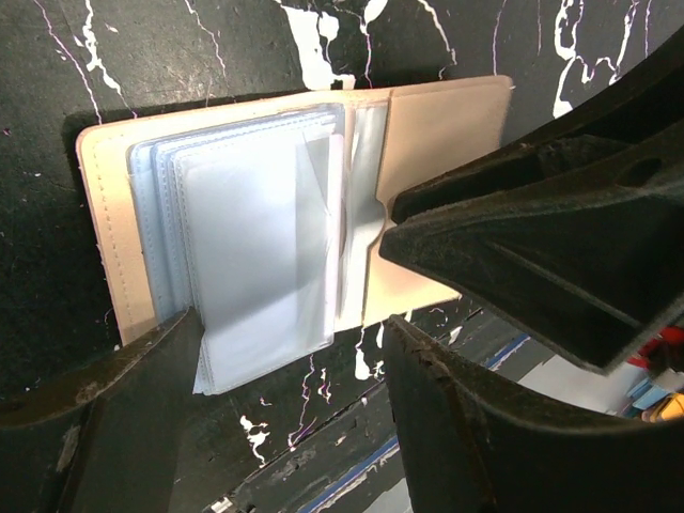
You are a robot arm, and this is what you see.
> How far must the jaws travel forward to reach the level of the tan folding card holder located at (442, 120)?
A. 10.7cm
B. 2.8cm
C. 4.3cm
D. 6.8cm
D.
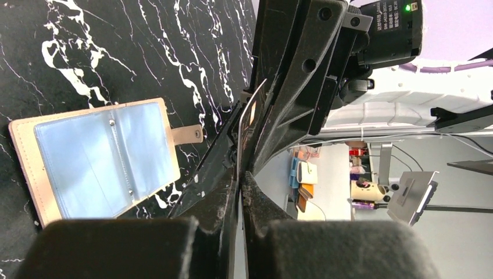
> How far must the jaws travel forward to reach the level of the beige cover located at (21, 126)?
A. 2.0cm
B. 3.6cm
B.
